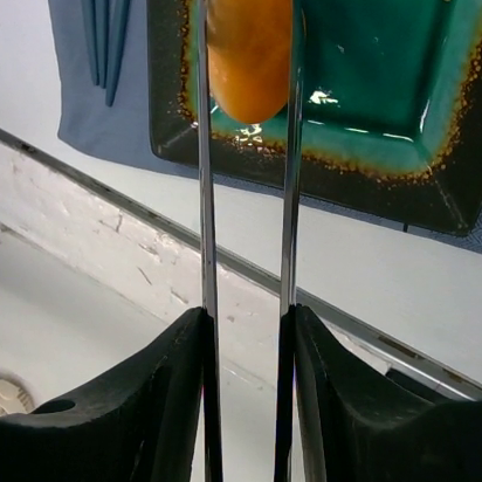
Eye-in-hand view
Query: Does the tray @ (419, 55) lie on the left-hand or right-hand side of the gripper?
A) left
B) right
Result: B)
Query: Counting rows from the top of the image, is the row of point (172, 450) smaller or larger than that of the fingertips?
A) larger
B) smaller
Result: A)
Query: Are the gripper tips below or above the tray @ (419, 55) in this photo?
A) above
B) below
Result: B)
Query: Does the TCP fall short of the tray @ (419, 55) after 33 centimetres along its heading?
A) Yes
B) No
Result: B)
